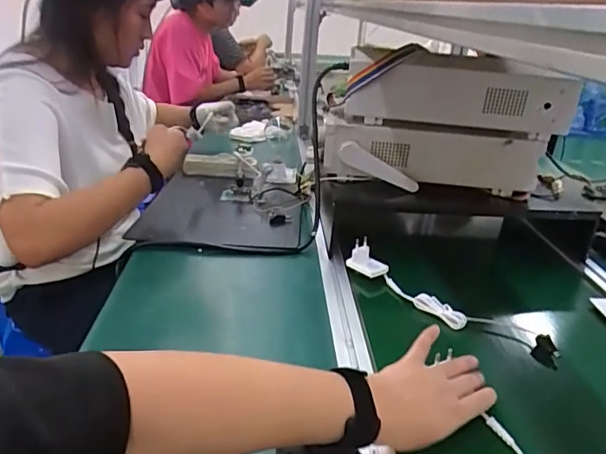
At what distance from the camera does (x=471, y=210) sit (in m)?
0.911

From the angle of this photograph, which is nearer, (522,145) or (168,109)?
(522,145)

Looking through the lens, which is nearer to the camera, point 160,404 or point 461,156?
point 160,404

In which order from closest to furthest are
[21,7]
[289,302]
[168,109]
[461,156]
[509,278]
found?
[289,302] → [461,156] → [21,7] → [509,278] → [168,109]

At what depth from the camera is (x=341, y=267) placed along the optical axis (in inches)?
33.02

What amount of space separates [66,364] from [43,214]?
54.8 cm

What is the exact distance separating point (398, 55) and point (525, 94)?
0.703 ft

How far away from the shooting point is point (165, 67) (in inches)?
84.44

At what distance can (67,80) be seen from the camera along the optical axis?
3.093 ft

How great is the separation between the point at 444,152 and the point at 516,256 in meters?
0.481

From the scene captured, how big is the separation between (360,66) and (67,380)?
26.43 inches

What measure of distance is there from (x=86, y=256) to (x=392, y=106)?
0.675 meters

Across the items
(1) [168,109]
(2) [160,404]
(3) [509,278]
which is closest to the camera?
(2) [160,404]

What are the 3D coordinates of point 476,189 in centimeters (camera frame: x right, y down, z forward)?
(30.4, -6.6, 88.3)

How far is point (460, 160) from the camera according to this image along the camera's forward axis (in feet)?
2.868

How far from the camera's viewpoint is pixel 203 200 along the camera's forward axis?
105.2cm

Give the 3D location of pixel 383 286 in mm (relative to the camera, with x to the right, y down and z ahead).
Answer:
(123, 90, 770)

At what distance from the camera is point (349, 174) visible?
0.893 m

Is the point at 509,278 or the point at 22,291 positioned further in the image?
the point at 509,278

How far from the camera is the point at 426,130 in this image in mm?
845

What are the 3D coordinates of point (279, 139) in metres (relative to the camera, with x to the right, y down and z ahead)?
(-0.067, -0.247, 1.430)

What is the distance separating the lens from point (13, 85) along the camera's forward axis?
886 mm

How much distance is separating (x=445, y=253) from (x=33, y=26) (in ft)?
3.394
